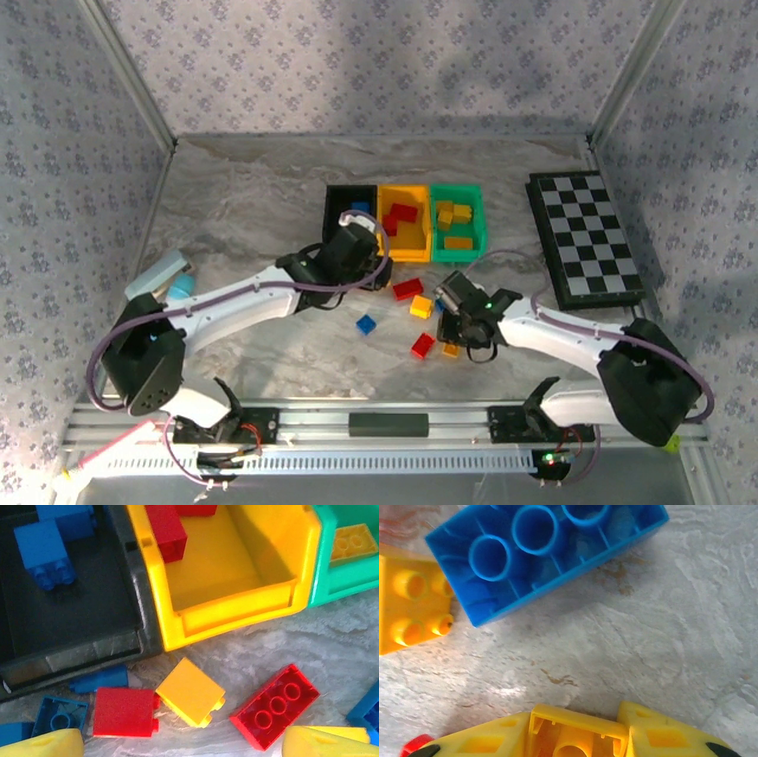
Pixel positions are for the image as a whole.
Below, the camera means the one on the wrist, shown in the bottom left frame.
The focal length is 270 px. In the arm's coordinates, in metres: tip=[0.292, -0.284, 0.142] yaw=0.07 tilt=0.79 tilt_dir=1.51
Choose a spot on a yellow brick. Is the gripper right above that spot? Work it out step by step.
Yellow brick: pixel (190, 691)
Going straight down, the gripper lands at: (160, 738)
Offset right in the image ≈ 0.018 m
Offset up in the image ≈ 0.032 m
Image right, in the arm's axes = (cos(yaw), sin(yaw)) = (cos(0.07), sin(0.07)) = (0.998, 0.070)
Image up, in the arm's axes = (-sin(yaw), cos(yaw)) = (-0.070, 0.998)
Move = offset right × image right + offset up × image up = 0.018 × (0.998, 0.070) + 0.032 × (-0.070, 0.998) = (0.016, 0.033) m
New position = tip + move = (0.292, -0.284) + (0.016, 0.033) = (0.308, -0.251) m
Length of the move = √(0.016² + 0.033²) = 0.037 m
Lined up (within 0.02 m)? 0.037 ≥ 0.02, so no
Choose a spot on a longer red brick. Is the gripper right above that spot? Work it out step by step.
Longer red brick: pixel (275, 704)
Going straight down, the gripper lands at: (160, 738)
Offset right in the image ≈ 0.085 m
Offset up in the image ≈ 0.025 m
Image right, in the arm's axes = (cos(yaw), sin(yaw)) = (cos(0.07), sin(0.07)) = (0.998, 0.070)
Image up, in the arm's axes = (-sin(yaw), cos(yaw)) = (-0.070, 0.998)
Move = offset right × image right + offset up × image up = 0.085 × (0.998, 0.070) + 0.025 × (-0.070, 0.998) = (0.083, 0.031) m
New position = tip + move = (0.292, -0.284) + (0.083, 0.031) = (0.375, -0.253) m
Length of the move = √(0.083² + 0.031²) = 0.089 m
Lined up (within 0.02 m)? 0.089 ≥ 0.02, so no
